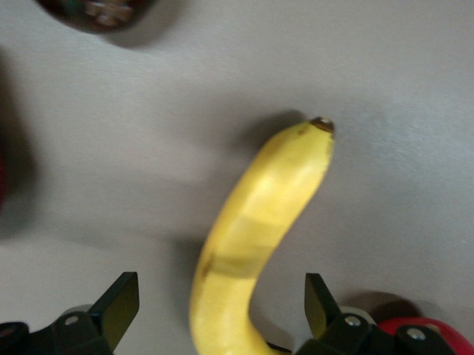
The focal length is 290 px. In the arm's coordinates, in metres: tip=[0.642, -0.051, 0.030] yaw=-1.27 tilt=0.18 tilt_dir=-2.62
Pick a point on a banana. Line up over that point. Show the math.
Banana: at (284, 177)
Where the gripper would land: (221, 289)
Offset right in the image ~ 0.034 m
Offset up in the image ~ 0.066 m
Image right, in the arm's axes = (cos(yaw), sin(yaw)) = (cos(-1.27), sin(-1.27)) = (0.296, -0.955)
Image up, in the arm's axes = (-sin(yaw), cos(yaw)) = (0.955, 0.296)
Move = offset right * image right + offset up * image up = 0.034 * (0.296, -0.955) + 0.066 * (0.955, 0.296) = (0.073, -0.013) m
Target = tip + move = (0.642, -0.051) + (0.073, -0.013) = (0.715, -0.064) m
Distance to move = sqrt(0.073**2 + (-0.013)**2) = 0.074 m
Lined up already (within 0.02 m)? 0.074 >= 0.02, so no
